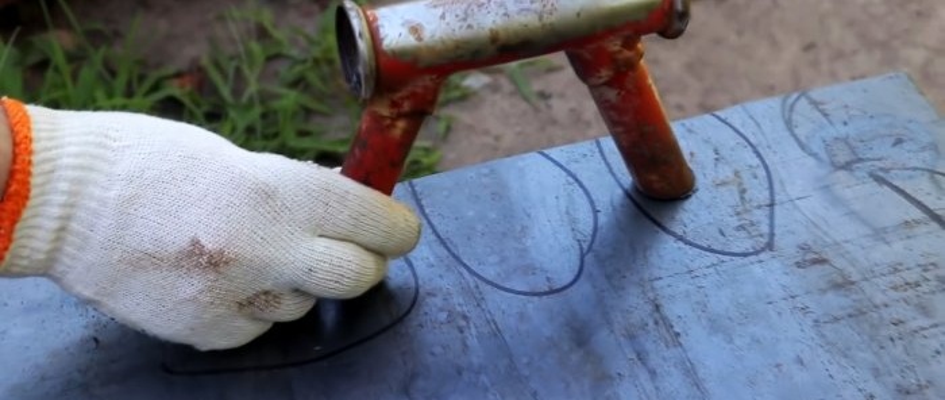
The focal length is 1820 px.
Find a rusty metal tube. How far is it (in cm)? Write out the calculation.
Pixel: (635, 115)
Edges: (598, 42), (675, 197)
Span in pixels = sqrt((675 - 598)**2 + (197 - 42)**2) = 173 px
Actual span ~ 8.5 cm
Distance from the camera = focal length * actual span / span in pixels = 1820 * 8.5 / 173 = 89.4 cm
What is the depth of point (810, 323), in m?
0.881
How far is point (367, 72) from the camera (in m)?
0.811
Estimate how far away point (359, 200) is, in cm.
85.7
